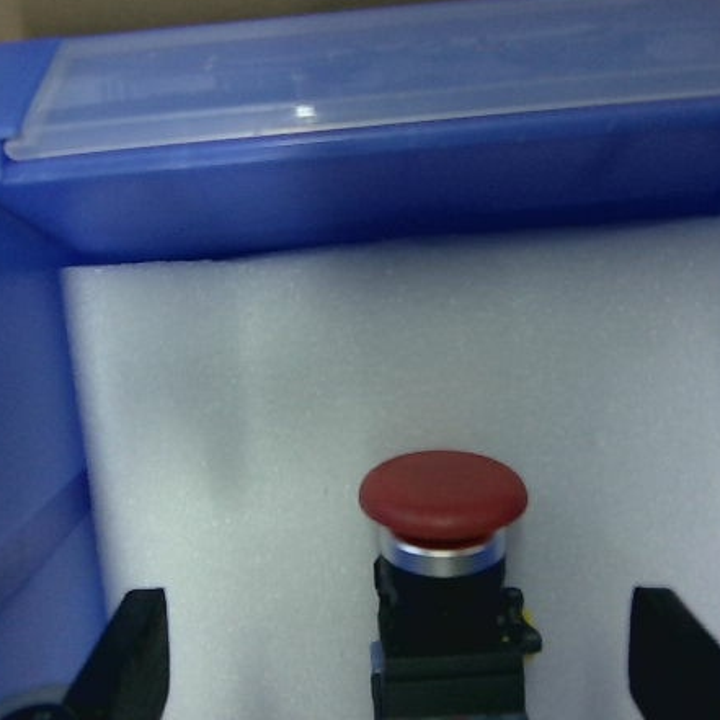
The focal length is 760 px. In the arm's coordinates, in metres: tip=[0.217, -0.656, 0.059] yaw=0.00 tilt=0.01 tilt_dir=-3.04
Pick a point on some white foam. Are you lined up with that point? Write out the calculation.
White foam: at (580, 356)
Going straight down, the gripper lands at: (403, 583)
Offset right in the picture ≈ 0.047 m
Offset up in the picture ≈ 0.047 m
Picture right, in the arm's axes = (cos(yaw), sin(yaw)) = (cos(0.00), sin(0.00)) = (1.000, 0.000)
Picture up, in the arm's axes = (-sin(yaw), cos(yaw)) = (0.000, 1.000)
Move = offset right × picture right + offset up × picture up = 0.047 × (1.000, 0.000) + 0.047 × (0.000, 1.000) = (0.047, 0.047) m
New position = tip + move = (0.217, -0.656) + (0.047, 0.047) = (0.264, -0.609) m
Distance to move = √(0.047² + 0.047²) = 0.066 m
Lined up (within 0.02 m)? 0.066 ≥ 0.02, so no
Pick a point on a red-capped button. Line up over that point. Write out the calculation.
Red-capped button: at (435, 498)
Going straight down, the gripper lands at: (403, 583)
Offset right in the picture ≈ 0.008 m
Offset up in the picture ≈ 0.020 m
Picture right, in the arm's axes = (cos(yaw), sin(yaw)) = (cos(0.00), sin(0.00)) = (1.000, 0.000)
Picture up, in the arm's axes = (-sin(yaw), cos(yaw)) = (0.000, 1.000)
Move = offset right × picture right + offset up × picture up = 0.008 × (1.000, 0.000) + 0.020 × (0.000, 1.000) = (0.008, 0.020) m
New position = tip + move = (0.217, -0.656) + (0.008, 0.020) = (0.225, -0.636) m
Distance to move = √(0.008² + 0.020²) = 0.022 m
Lined up before the move (within 0.02 m)? 0.022 ≥ 0.02, so no
